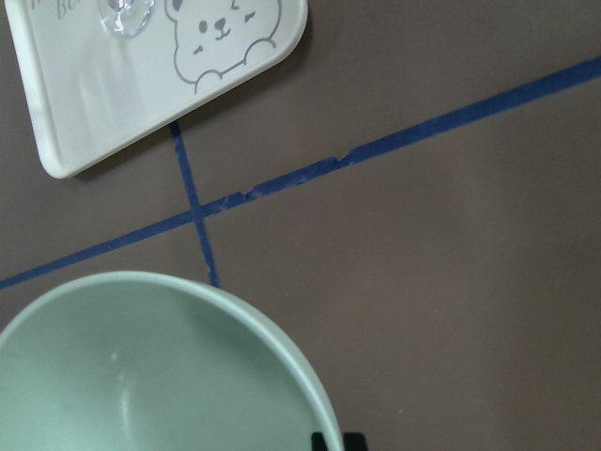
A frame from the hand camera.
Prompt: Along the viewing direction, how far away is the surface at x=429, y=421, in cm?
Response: ~27.1 cm.

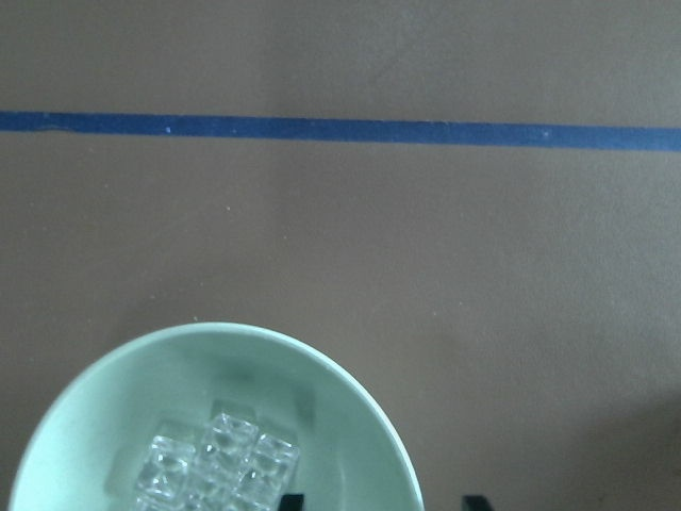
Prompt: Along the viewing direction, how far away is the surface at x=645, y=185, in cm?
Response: ~21.1 cm.

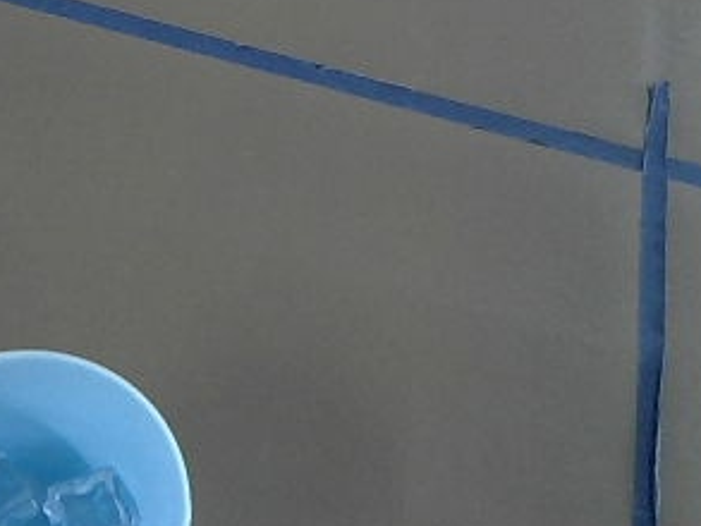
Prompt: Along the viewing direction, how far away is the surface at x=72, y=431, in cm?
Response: ~29.6 cm.

